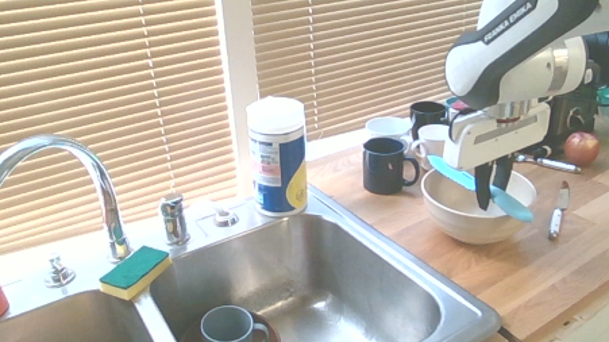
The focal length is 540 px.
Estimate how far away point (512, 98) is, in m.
0.676
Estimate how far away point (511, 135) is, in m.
0.836
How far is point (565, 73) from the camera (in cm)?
66.6
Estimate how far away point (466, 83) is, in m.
0.664
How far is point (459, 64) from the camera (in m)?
0.668
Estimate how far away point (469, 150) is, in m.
0.801
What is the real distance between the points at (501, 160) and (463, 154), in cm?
10.6
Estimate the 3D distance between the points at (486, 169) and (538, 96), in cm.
18.8
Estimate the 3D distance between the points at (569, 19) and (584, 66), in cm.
18.1
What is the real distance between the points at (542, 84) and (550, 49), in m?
0.044
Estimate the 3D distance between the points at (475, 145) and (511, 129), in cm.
7.6
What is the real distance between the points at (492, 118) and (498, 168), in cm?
11.3
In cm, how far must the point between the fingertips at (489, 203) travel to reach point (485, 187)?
5.1
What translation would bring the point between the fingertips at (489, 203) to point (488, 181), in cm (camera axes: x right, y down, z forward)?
-1.7, -3.9, -4.0
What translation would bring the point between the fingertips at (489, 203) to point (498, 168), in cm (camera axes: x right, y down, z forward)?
0.6, -6.0, -2.5
